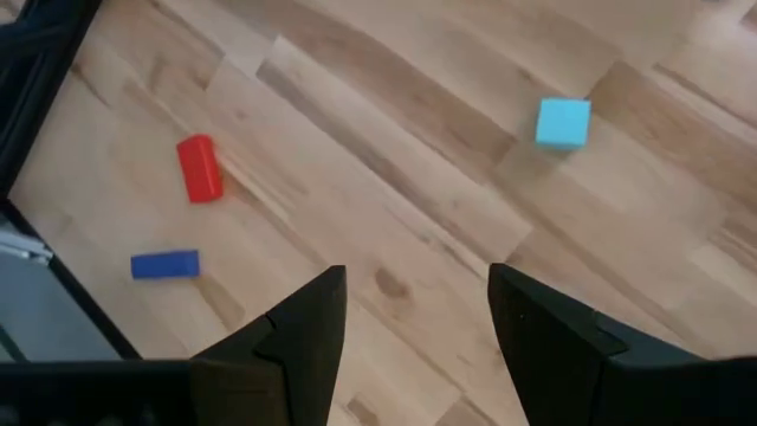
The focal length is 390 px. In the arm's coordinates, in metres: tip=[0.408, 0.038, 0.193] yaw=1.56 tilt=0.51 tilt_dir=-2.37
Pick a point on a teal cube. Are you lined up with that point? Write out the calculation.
Teal cube: pixel (563, 122)
Going straight down, the gripper lands at: (496, 238)
Offset right in the picture ≈ 0.046 m
Offset up in the picture ≈ 0.079 m
Picture right, in the arm's axes = (cos(yaw), sin(yaw)) = (cos(1.56), sin(1.56)) = (0.011, 1.000)
Picture up, in the arm's axes = (-sin(yaw), cos(yaw)) = (-1.000, 0.011)
Move = offset right × picture right + offset up × picture up = 0.046 × (0.011, 1.000) + 0.079 × (-1.000, 0.011) = (-0.078, 0.047) m
Goal = tip + move = (0.408, 0.038) + (-0.078, 0.047) = (0.330, 0.085) m
Distance to move = √((-0.078)² + 0.047²) = 0.091 m
Lined up (within 0.02 m)? 0.091 ≥ 0.02, so no
